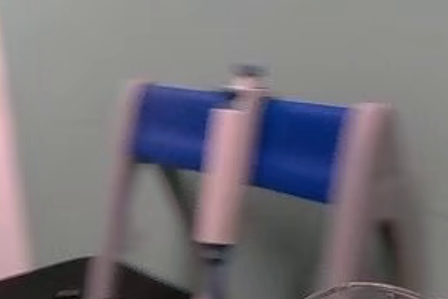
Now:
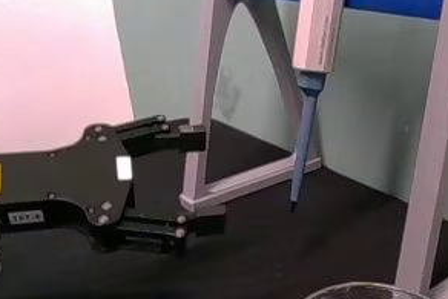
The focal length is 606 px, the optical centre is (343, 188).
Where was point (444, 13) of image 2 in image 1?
[338, 201]
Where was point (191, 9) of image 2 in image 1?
[94, 154]
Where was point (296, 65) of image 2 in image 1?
[204, 238]
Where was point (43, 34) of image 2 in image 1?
out of view
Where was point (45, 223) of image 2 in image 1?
out of view
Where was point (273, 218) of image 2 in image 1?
out of view
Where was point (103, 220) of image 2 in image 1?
out of view
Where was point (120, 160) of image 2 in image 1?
out of view
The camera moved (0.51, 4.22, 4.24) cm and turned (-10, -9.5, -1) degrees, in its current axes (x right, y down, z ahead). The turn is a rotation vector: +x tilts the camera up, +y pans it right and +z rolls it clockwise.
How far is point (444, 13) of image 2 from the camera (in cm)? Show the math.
In image 1: (338, 201)
Lens distortion: small
Without the rotation = (338, 201) rotated by (10, 9.5, 1) degrees = (441, 95)
Shift in y = 95 - 13 = 82 px
Pixels from centre = 95 - 188 = -93 px
Depth = (focal length * move down - pixels from centre * move ahead) / shift = (606 * 4.22 - (-93) * 4.24) / 82 = (2557.32 - (-394.32)) / 82 = 2951.64 / 82 = 36.0 cm
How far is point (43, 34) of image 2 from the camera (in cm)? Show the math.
In image 1: out of view, so can't triangulate
Depth by eye: about 93.1 cm
